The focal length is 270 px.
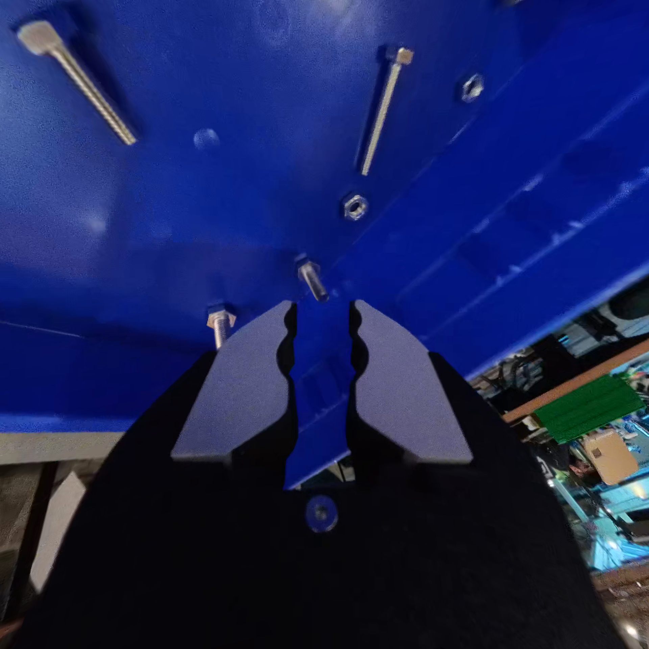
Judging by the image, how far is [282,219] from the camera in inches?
5.63

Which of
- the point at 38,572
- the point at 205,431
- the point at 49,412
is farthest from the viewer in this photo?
the point at 38,572

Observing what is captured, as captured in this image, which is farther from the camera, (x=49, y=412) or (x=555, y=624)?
(x=49, y=412)

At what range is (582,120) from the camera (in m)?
0.10

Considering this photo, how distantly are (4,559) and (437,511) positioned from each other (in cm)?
408.6

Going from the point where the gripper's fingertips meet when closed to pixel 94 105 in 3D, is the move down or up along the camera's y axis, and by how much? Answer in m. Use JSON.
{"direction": "up", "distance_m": 0.059}

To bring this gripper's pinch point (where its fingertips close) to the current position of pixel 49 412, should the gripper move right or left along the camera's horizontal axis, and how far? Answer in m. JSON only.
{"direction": "left", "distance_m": 0.130}

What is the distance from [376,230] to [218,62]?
102 mm

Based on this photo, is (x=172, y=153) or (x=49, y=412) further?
(x=49, y=412)

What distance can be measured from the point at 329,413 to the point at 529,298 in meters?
0.11

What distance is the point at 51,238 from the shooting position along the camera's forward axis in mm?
116

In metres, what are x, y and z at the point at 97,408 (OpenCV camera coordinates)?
(-0.119, 0.044, 0.142)

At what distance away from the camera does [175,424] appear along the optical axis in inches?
2.71

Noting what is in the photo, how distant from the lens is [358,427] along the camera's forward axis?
70mm

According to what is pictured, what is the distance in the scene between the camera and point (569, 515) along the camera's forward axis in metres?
4.82

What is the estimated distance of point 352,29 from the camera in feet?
0.32

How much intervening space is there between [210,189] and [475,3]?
125 mm

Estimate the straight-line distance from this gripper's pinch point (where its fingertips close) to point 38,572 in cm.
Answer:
224.1

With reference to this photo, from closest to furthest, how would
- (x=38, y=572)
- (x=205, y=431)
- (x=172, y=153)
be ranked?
(x=205, y=431), (x=172, y=153), (x=38, y=572)

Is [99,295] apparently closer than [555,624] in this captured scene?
No

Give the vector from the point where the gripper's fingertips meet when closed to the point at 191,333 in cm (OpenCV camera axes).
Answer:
(-9.0, 1.5, 4.1)

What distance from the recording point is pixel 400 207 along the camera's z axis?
153mm

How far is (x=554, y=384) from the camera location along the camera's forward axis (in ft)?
3.49

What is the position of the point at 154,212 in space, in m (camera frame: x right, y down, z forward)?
(-0.076, -0.050, 0.122)

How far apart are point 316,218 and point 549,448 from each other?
11.194 feet

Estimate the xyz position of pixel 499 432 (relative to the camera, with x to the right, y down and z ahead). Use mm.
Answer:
(44, 27, 68)

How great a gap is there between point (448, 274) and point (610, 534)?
7.36 meters
